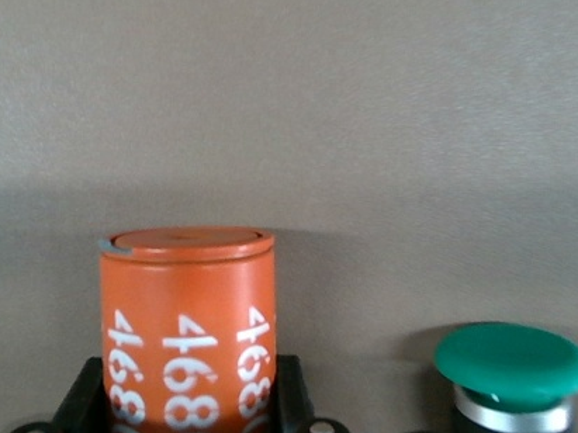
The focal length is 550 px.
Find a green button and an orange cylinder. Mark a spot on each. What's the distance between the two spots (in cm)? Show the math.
Green button: at (515, 367), depth ≈ 14.4 cm
Orange cylinder: at (187, 293), depth ≈ 12.7 cm
Gap in the image plane ≈ 8.9 cm
Depth gap = 14.4 − 12.7 = 1.7 cm
Straight-line distance = √(gap in the image plane² + depth gap²) = √(8.9² + 1.7²) = 9.1 cm
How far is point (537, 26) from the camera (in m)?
0.160
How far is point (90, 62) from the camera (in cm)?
17.1
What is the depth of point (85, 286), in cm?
17.4
